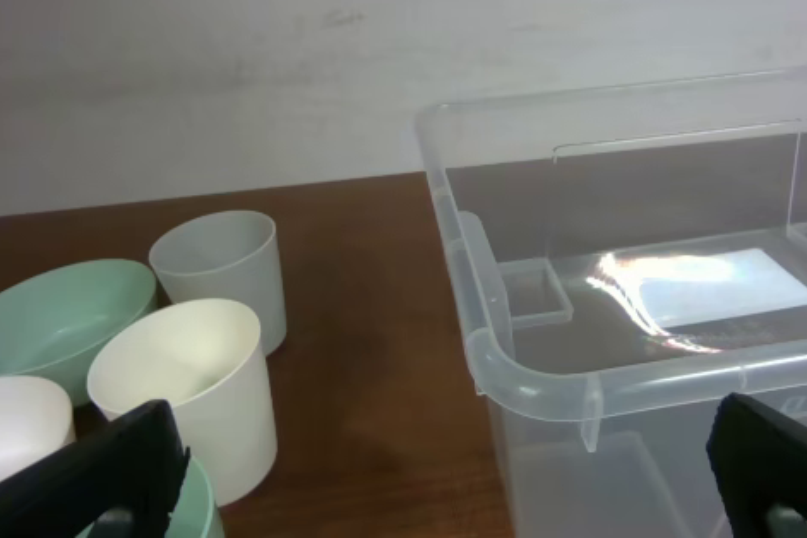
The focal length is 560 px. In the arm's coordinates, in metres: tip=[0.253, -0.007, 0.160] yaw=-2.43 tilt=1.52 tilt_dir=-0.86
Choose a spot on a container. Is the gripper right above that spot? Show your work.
Container: pixel (718, 239)
Where the gripper would land: below the picture
Error right in the picture ≈ 0.206 m
Error up in the picture ≈ 0.327 m
Picture right, in the arm's axes = (cos(yaw), sin(yaw)) = (cos(-2.43), sin(-2.43)) = (-0.757, -0.653)
Picture up, in the arm's axes = (-sin(yaw), cos(yaw)) = (0.653, -0.757)
Move = error right × picture right + error up × picture up = 0.206 × (-0.757, -0.653) + 0.327 × (0.653, -0.757) = (0.058, -0.382) m
Goal = tip + move = (0.253, -0.007) + (0.058, -0.382) = (0.311, -0.389) m
Distance to move = √(0.058² + (-0.382)²) = 0.386 m
Lined up (within 0.02 m)? 0.386 ≥ 0.02, so no
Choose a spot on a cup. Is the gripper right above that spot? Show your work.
Cup: pixel (228, 240)
Where the gripper would land: below the picture
Error right in the picture ≈ -0.159 m
Error up in the picture ≈ 0.258 m
Picture right, in the arm's axes = (cos(yaw), sin(yaw)) = (cos(-2.43), sin(-2.43)) = (-0.757, -0.653)
Picture up, in the arm's axes = (-sin(yaw), cos(yaw)) = (0.653, -0.757)
Move = error right × picture right + error up × picture up = -0.159 × (-0.757, -0.653) + 0.258 × (0.653, -0.757) = (0.289, -0.091) m
Goal = tip + move = (0.253, -0.007) + (0.289, -0.091) = (0.542, -0.098) m
Distance to move = √(0.289² + (-0.091)²) = 0.303 m
Lined up (within 0.02 m)? 0.303 ≥ 0.02, so no
